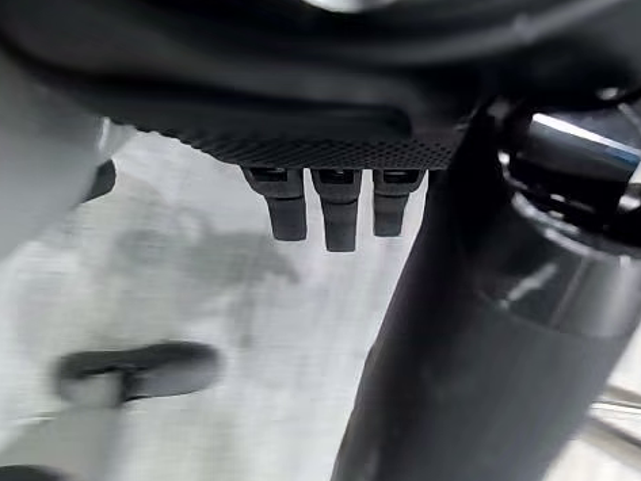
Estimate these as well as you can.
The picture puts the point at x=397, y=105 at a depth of 6.1 cm.
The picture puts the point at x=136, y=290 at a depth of 59.9 cm.
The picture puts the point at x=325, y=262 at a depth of 66.6 cm.
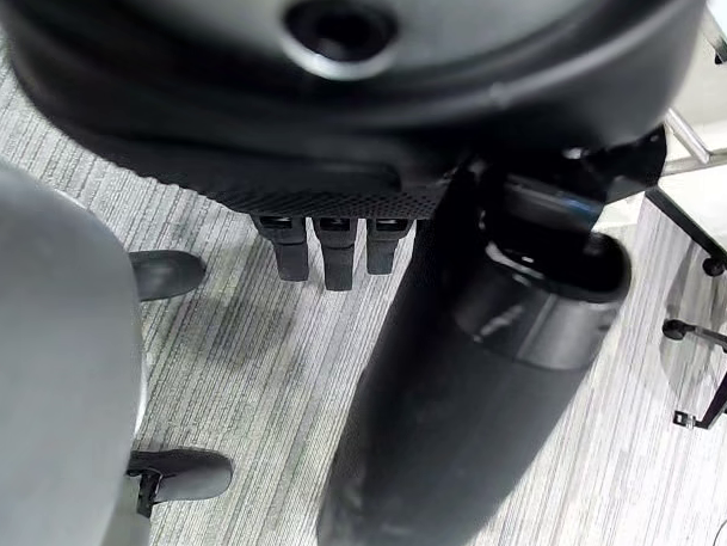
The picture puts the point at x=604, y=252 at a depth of 5.9 cm.
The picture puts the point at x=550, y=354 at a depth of 5.6 cm.
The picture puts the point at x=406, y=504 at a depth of 7.4 cm.
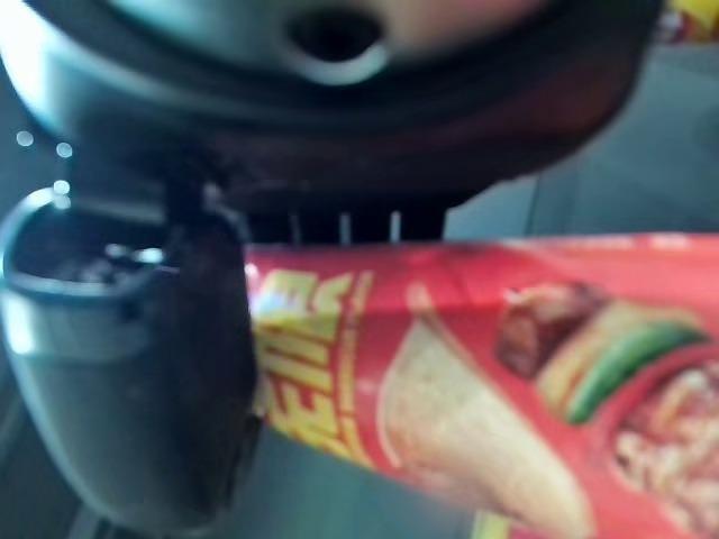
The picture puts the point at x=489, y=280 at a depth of 6.9 cm.
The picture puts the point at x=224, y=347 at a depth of 6.9 cm.
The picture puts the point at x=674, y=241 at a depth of 6.6 cm.
